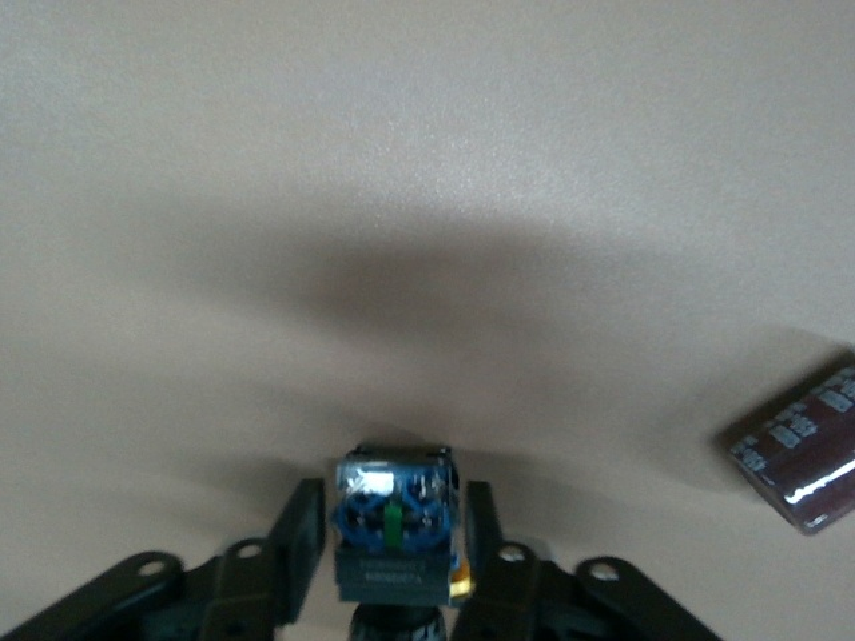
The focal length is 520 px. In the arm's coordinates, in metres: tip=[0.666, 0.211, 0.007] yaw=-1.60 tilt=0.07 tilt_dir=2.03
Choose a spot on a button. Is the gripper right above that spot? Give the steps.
Button: pixel (394, 513)
Spot straight below the gripper: (396, 510)
Offset right in the image: about 0.002 m
Offset up in the image: about 0.008 m
Image right, in the arm's axes = (cos(yaw), sin(yaw)) = (cos(-1.60), sin(-1.60)) = (-0.029, -1.000)
Image up, in the arm's axes = (-sin(yaw), cos(yaw)) = (1.000, -0.029)
Move = offset right * image right + offset up * image up = 0.002 * (-0.029, -1.000) + 0.008 * (1.000, -0.029) = (0.008, -0.002) m
Target = tip + move = (0.666, 0.211) + (0.008, -0.002) = (0.674, 0.209) m
Length of the move = sqrt(0.008^2 + (-0.002)^2) = 0.008 m
Lined up (within 0.02 m)? 0.008 < 0.02, so yes
